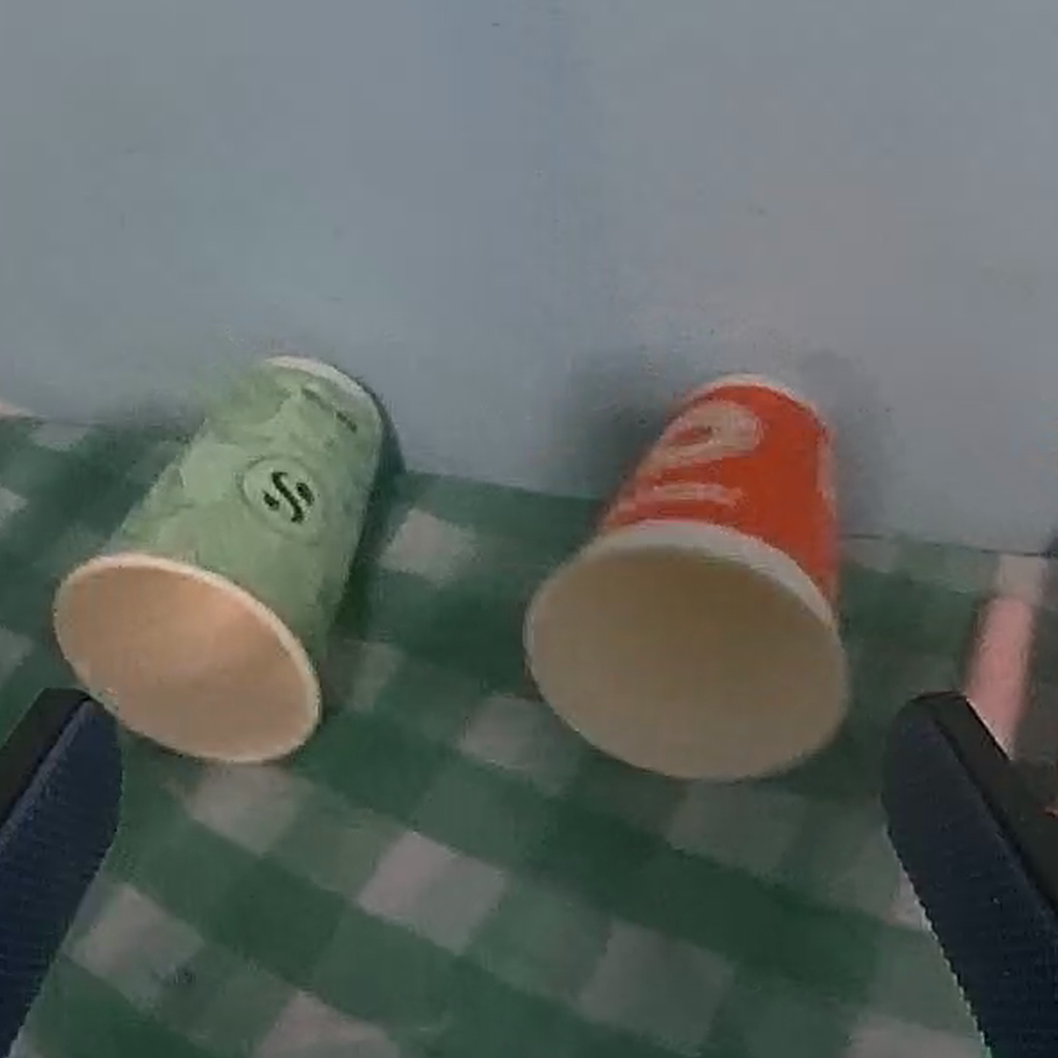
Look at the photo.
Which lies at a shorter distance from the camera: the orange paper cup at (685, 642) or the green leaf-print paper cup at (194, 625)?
orange paper cup

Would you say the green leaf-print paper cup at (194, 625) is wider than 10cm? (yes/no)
No.

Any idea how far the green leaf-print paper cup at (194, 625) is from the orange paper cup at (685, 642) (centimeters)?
15.4

